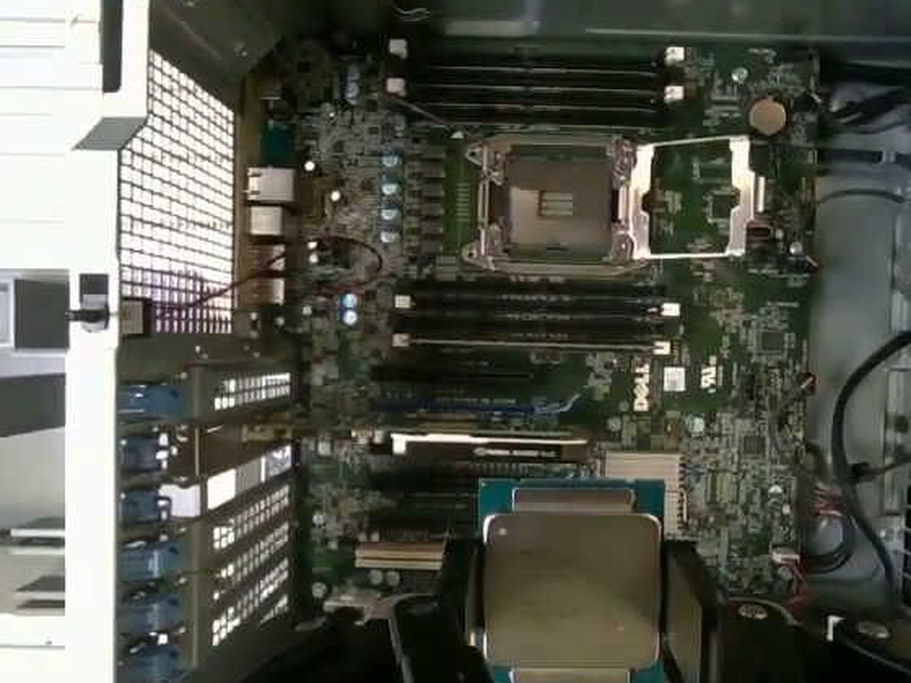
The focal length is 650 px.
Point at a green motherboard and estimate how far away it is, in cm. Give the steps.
Location: (558, 233)
Edge pixels: (292, 322), (807, 322)
Apparent span = 807 - 292 = 515 px
Real span ≈ 28.8 cm
Depth = focal length * real span / apparent span = 650 * 28.8 / 515 = 36.3 cm
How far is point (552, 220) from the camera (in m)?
0.354
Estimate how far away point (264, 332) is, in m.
0.343
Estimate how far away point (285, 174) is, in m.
0.327
